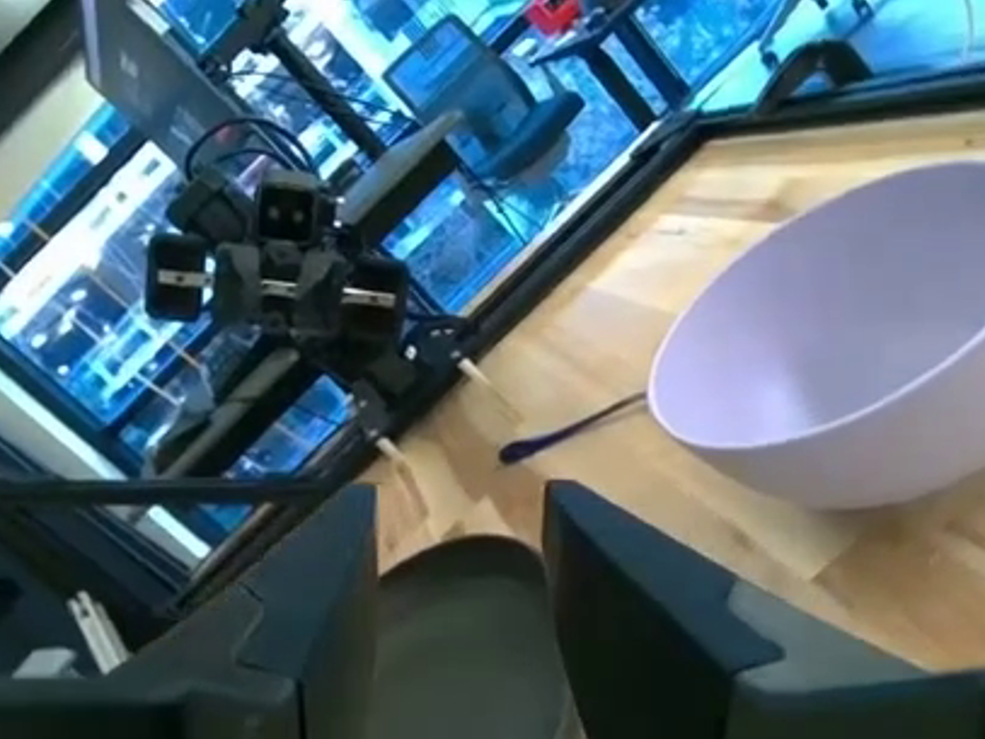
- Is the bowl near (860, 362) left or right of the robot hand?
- right
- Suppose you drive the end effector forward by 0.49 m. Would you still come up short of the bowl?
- no
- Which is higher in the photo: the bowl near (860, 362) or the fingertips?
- the bowl near (860, 362)
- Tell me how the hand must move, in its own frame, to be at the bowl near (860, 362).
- 0.196 m to the right, 0.059 m down, 0.232 m forward
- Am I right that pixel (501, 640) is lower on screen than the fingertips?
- yes
